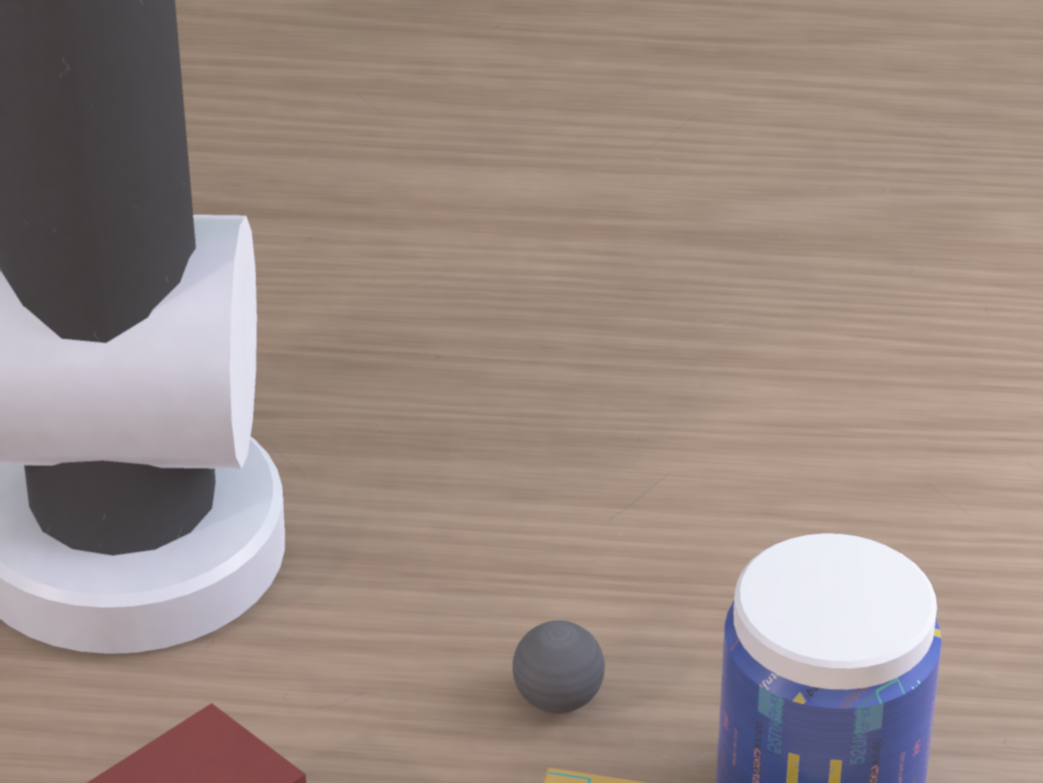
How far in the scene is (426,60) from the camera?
180.1cm

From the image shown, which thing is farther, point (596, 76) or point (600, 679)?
point (596, 76)

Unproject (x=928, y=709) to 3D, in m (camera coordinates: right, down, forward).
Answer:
(0.162, 0.126, 1.278)

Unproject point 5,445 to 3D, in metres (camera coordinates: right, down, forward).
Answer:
(-0.219, 0.023, 1.367)

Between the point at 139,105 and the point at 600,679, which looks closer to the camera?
the point at 139,105

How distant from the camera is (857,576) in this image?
50.29 inches

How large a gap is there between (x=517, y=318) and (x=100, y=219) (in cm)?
35.6

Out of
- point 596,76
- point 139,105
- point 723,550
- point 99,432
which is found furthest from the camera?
point 596,76

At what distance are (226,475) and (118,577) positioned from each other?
8.2 centimetres

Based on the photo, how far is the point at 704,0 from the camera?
1.853m

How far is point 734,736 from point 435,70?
609 mm

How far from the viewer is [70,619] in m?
1.400

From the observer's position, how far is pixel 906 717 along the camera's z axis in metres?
1.263

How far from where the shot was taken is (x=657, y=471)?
1.516 meters

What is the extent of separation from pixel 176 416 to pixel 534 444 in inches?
9.35

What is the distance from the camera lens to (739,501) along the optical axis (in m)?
1.499

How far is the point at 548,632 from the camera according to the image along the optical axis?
4.492ft
